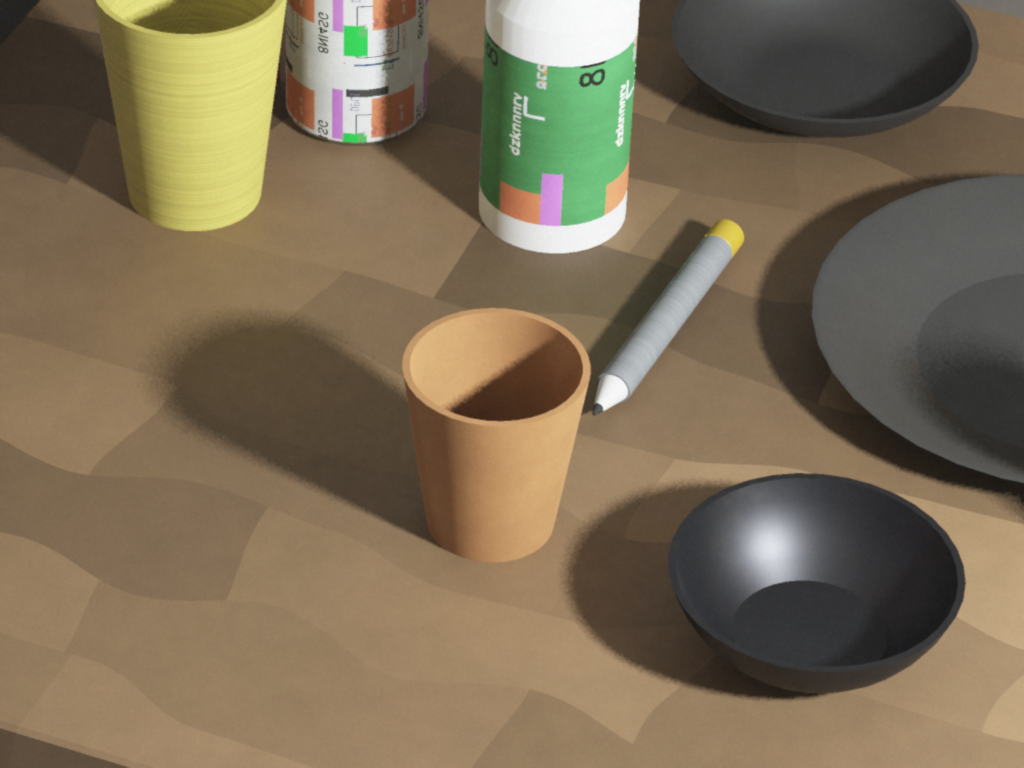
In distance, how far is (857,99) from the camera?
1808 mm

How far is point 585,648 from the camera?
1.511m

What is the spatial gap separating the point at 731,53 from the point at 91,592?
474 mm

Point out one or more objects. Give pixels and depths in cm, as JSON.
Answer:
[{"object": "bowl", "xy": [827, 60], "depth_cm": 183.2}]

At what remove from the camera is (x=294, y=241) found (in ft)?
5.619

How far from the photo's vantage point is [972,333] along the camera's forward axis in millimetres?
1671

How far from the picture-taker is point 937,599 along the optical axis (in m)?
1.506

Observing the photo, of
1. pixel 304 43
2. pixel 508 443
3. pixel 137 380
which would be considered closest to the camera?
pixel 508 443

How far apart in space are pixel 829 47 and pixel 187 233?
338 mm

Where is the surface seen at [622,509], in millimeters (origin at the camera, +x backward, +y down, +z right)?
(-1577, 52, 46)

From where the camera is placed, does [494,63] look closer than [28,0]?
Yes

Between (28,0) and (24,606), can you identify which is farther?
(28,0)

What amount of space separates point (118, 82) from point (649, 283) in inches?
9.88

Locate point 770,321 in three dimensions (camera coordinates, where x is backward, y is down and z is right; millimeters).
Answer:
(-1679, -28, 114)

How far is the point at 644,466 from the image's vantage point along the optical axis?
1599 millimetres

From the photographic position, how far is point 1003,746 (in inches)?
58.11

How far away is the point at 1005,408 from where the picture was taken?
64.21 inches

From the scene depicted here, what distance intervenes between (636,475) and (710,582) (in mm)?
88
